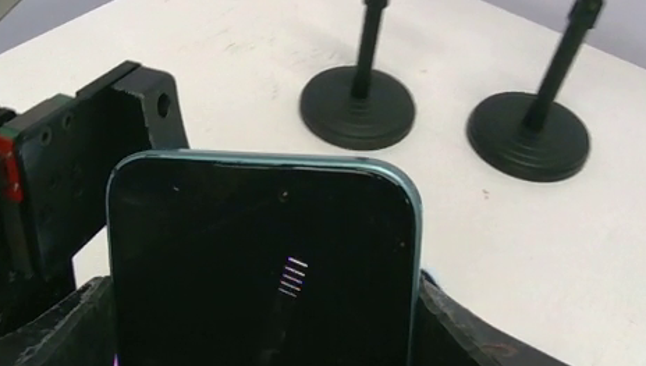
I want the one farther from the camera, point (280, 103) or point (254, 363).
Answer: point (280, 103)
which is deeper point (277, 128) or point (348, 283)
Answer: point (277, 128)
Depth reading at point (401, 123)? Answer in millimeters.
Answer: 586 mm
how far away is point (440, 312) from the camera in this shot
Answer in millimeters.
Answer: 117 mm
